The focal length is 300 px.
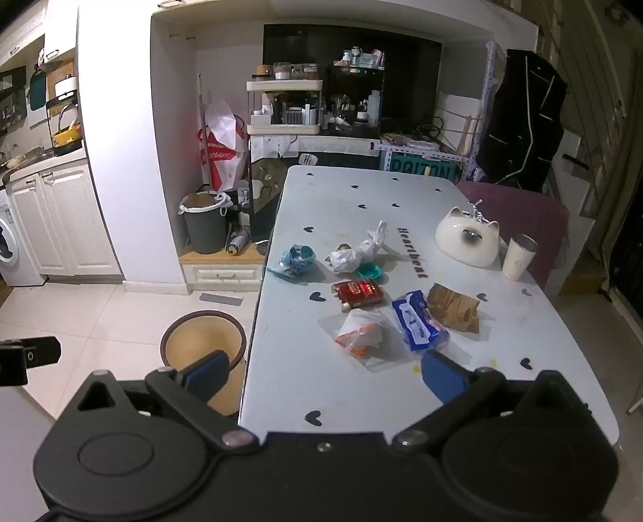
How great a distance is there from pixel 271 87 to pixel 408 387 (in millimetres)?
1183

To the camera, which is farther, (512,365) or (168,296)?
(168,296)

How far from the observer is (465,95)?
1.096 meters

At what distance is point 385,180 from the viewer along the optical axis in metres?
1.068

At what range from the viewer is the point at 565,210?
116.2cm

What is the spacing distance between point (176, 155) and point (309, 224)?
3.150 feet

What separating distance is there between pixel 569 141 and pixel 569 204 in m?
0.401

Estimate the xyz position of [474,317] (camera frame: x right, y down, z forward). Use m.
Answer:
(0.268, 0.070, 0.501)

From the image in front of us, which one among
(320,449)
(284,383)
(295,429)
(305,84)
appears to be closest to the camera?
(320,449)

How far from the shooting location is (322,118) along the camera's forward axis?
1180mm

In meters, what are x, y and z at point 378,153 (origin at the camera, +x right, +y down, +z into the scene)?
(0.219, -0.548, 1.226)

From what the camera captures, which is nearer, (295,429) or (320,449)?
(320,449)

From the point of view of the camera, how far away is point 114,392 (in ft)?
0.209

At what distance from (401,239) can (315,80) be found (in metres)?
0.793

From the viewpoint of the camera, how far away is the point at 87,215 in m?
1.207

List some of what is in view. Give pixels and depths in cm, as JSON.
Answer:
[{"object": "blue crumpled wrapper", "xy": [293, 258], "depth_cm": 56.6}, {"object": "white plastic bag", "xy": [358, 249], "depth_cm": 60.7}, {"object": "red packet", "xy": [359, 292], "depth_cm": 54.1}, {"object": "white cat-shaped dish", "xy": [468, 239], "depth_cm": 64.7}, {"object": "cup", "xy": [519, 256], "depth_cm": 60.3}, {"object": "white table", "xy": [322, 201], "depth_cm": 88.3}]

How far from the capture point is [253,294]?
62.38 inches

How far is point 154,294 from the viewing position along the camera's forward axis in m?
1.519
